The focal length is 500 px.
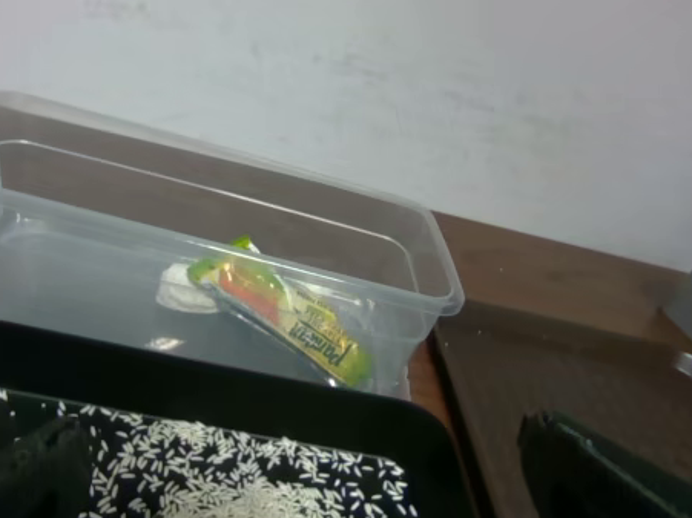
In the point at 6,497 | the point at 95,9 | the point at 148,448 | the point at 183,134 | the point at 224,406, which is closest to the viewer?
the point at 6,497

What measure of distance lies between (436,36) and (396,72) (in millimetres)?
54

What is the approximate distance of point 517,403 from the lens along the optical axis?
1.248ft

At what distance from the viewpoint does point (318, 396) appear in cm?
27.4

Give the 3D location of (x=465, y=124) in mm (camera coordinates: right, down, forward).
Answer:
(138, -156, 596)

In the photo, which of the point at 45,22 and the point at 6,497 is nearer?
the point at 6,497

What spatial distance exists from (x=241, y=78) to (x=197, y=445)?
0.410 metres

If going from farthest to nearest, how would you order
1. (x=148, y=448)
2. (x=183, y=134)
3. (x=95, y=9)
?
(x=183, y=134)
(x=95, y=9)
(x=148, y=448)

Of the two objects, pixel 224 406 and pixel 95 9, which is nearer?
pixel 224 406

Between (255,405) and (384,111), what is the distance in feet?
1.328

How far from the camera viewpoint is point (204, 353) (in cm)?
28.7

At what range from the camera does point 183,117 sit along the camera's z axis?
554 millimetres

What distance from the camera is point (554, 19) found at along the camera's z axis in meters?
0.547

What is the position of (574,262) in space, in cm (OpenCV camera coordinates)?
(28.5, 0.5, 65.2)

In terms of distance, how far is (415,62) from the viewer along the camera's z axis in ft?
1.813

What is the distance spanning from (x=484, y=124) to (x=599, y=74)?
5.23 inches

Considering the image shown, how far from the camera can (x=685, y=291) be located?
592mm

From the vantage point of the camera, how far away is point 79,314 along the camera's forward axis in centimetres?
27.0

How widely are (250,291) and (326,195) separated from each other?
129mm

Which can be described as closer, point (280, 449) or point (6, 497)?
point (6, 497)

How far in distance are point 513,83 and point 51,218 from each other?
20.08 inches

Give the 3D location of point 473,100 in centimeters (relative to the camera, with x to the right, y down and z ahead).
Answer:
(14.3, -18.0, 58.2)

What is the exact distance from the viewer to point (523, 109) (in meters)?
0.594
